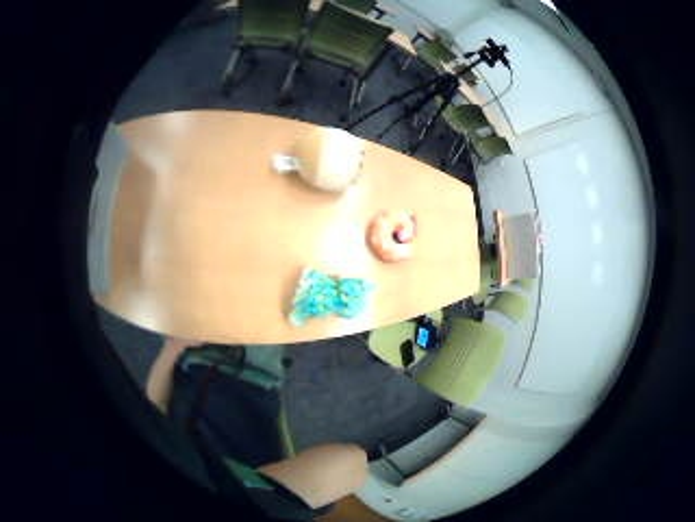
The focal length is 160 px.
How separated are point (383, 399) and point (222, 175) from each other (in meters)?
1.955

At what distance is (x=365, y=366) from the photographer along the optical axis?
1.195 metres

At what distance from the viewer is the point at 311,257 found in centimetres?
30.5

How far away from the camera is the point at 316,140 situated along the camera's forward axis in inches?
9.28

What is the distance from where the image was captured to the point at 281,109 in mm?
939

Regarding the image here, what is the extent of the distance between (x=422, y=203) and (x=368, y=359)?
4.236ft

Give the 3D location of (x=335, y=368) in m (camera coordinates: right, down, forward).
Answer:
(-0.135, 0.919, 1.105)

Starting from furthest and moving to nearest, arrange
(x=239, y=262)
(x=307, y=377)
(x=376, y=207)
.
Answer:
(x=307, y=377)
(x=376, y=207)
(x=239, y=262)

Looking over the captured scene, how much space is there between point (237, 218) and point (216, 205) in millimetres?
49

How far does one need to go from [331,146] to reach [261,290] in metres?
0.268

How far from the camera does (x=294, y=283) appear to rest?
0.288 metres

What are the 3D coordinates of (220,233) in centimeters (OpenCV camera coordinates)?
(-22.6, -3.0, 23.0)

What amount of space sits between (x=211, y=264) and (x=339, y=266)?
239 mm

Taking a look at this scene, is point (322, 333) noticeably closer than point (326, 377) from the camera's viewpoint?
Yes

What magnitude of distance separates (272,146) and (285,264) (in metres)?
0.236

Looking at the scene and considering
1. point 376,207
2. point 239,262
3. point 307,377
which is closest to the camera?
point 239,262

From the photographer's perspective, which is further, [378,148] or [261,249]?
[378,148]

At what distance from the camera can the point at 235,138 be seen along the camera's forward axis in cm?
23.4

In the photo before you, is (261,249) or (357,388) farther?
(357,388)

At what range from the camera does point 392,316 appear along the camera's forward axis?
386 mm

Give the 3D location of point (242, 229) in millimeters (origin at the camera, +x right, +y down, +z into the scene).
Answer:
(-192, -38, 249)

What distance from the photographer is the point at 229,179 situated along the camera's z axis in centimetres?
23.5

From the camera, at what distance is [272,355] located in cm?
45.3
